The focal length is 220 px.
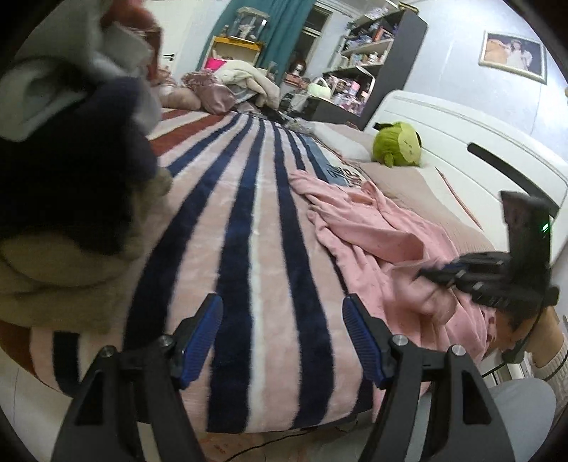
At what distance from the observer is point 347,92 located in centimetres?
177.8

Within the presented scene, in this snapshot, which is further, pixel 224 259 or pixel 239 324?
pixel 224 259

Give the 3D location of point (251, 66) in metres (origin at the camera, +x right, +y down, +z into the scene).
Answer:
(-0.276, -1.476, 1.410)

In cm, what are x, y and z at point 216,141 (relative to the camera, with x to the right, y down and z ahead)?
(-18.7, -27.2, 54.3)

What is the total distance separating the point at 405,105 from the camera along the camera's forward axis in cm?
106.1

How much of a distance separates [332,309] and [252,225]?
0.145 meters

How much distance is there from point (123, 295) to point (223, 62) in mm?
2843

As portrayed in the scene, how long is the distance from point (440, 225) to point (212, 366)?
53.3 cm

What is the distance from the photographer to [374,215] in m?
0.467

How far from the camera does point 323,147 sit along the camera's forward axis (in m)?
1.029

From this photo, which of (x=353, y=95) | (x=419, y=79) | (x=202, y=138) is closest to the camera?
(x=202, y=138)

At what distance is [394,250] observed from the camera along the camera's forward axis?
29.2 centimetres

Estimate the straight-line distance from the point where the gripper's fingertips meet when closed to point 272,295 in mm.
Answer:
77

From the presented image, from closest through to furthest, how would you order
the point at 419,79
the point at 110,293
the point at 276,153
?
the point at 110,293
the point at 276,153
the point at 419,79

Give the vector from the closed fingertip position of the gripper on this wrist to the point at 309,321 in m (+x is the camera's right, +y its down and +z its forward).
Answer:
(0.024, 0.042, 0.063)

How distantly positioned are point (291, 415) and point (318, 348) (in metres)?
0.065

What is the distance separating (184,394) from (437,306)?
0.251m

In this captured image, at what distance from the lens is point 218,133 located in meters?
0.631

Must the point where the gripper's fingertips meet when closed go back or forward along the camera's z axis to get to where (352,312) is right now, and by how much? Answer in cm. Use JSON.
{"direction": "back", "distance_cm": 3.2}

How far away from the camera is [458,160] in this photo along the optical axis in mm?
703

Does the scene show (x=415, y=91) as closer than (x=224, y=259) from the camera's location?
No

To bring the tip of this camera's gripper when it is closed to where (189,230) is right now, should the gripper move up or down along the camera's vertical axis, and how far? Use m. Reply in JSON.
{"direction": "up", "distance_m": 0.045}

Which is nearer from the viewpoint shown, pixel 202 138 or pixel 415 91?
pixel 202 138

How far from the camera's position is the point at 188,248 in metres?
0.208

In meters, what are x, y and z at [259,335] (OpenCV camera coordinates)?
(-0.020, 0.078, 0.165)

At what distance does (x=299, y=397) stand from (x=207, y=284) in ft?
0.411

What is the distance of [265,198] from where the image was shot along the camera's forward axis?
0.358 metres
